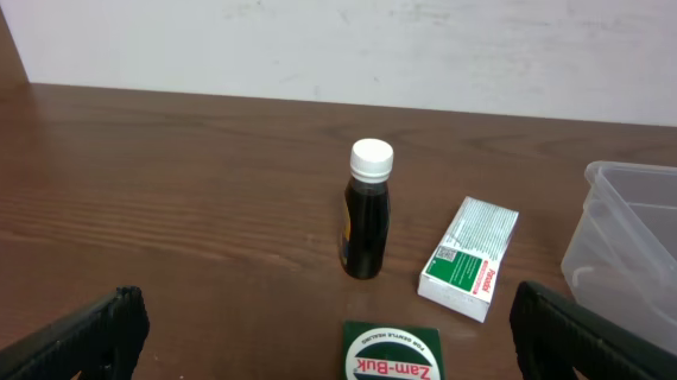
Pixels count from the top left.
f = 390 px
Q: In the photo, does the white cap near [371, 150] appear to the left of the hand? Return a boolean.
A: false
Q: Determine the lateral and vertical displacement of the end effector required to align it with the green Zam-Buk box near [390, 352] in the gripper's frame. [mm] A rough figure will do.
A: right by 44 millimetres, down by 133 millimetres
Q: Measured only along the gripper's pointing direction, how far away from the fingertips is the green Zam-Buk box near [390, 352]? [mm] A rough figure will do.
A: 91 millimetres
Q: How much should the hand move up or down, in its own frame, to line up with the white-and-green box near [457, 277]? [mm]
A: down by 126 millimetres
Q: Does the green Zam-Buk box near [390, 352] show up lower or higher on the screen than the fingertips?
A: lower
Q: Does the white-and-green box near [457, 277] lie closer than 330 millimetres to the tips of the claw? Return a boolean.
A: true
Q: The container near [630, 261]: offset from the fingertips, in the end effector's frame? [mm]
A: right by 210 millimetres, down by 99 millimetres, forward by 133 millimetres
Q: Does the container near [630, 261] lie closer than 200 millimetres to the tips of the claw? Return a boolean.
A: false
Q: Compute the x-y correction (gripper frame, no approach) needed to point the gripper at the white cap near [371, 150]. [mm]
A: right by 36 millimetres, down by 36 millimetres
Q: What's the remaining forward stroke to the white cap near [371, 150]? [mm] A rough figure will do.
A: 176 millimetres
